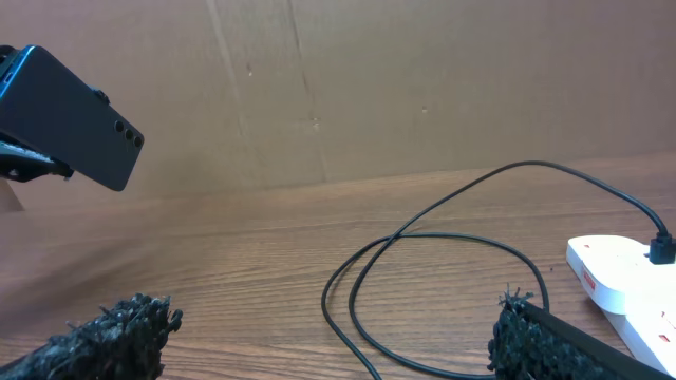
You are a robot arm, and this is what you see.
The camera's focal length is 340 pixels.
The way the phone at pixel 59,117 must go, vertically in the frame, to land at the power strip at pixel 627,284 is down.
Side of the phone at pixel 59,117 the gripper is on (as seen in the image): right
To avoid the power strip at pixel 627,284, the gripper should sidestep left.
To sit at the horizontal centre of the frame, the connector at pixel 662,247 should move left.
